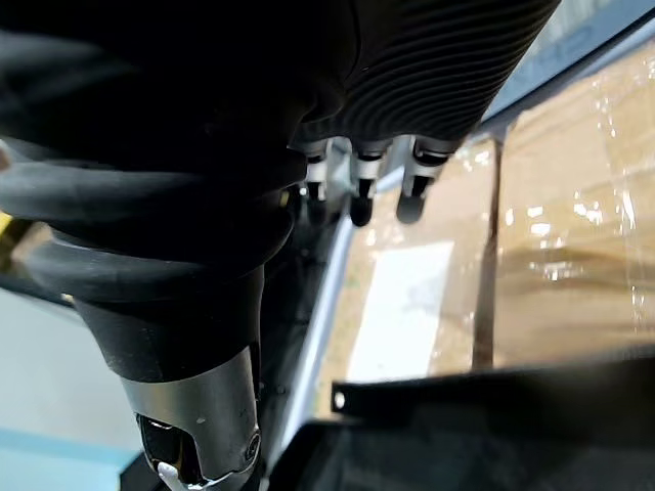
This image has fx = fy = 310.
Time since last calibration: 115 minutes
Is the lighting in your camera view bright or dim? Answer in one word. Bright
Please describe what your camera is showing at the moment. A black ribbed part with a metal end and a row of smaller metal-and-black tips are seen up close, with shiny brown surfaces and a bright white patch behind them.
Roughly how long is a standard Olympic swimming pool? A standard Olympic swimming pool is 50 metres long.
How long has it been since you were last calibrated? It has been 115 minutes since the last calibration.
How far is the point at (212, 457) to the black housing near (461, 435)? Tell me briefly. Straight line: 12.1 cm.
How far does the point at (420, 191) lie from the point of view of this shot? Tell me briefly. Close to 16.5 cm.
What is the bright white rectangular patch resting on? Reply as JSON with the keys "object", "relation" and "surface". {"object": "white rectangular patch", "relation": "on", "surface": "shiny brown surface"}
